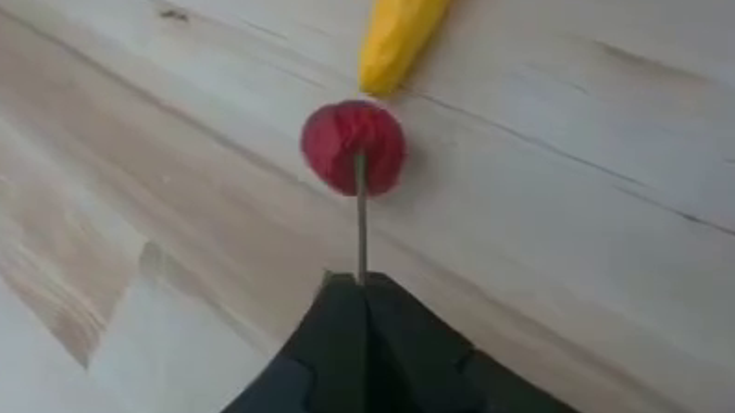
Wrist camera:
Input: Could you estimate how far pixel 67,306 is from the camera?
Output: Maybe 0.17 meters.
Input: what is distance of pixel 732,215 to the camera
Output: About 0.11 meters.
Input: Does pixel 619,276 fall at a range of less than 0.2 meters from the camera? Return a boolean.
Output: true
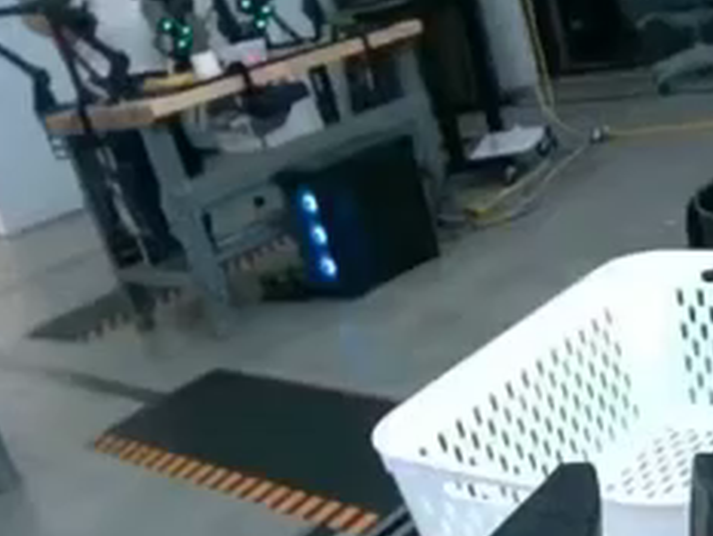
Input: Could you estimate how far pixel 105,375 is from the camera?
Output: Maybe 3.52 meters.
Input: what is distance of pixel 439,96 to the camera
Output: About 4.46 meters.
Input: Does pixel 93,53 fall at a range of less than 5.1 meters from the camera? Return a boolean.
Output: true
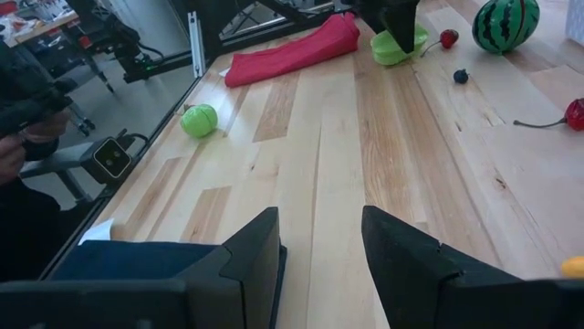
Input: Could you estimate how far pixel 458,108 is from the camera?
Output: Maybe 0.30 meters.
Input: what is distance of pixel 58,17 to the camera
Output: About 2.81 meters.
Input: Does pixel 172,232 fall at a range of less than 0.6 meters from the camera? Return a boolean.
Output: true
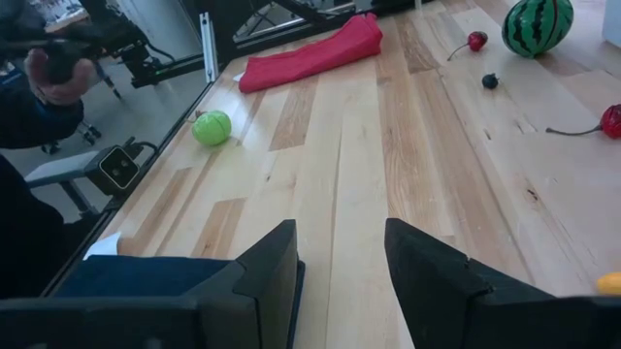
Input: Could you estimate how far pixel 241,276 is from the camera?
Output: Maybe 0.07 meters.
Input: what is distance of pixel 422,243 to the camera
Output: About 0.08 meters.
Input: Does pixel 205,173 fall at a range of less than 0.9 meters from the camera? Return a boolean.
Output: true
